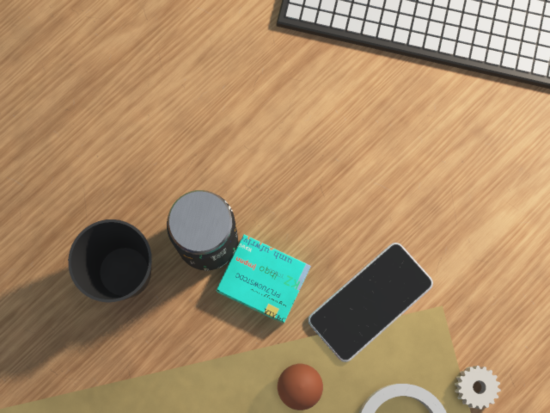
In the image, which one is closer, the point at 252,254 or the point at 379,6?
the point at 252,254

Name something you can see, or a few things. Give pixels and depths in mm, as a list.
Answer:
- cup (110, 261): 1049 mm
- phone (370, 302): 1037 mm

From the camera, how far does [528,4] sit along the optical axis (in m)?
1.105

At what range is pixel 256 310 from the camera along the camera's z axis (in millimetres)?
1029

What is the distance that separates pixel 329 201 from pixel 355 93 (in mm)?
137

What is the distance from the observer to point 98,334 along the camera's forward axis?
1037 millimetres

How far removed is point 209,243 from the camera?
36.55 inches

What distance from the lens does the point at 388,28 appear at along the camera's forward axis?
1093 mm

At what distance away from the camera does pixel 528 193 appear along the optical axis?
1074 mm

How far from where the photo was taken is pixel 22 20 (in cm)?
110.8

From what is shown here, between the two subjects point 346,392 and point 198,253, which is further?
point 346,392

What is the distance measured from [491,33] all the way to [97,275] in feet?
1.805

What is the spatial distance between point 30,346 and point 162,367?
15.3 centimetres

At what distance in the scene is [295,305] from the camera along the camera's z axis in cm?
104.6

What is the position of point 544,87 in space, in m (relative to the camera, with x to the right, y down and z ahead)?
(0.326, -0.144, 1.096)

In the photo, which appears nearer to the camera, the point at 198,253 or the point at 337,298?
the point at 198,253

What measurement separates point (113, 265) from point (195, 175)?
14.2 cm

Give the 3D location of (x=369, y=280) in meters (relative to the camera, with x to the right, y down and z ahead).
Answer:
(0.108, 0.084, 1.042)
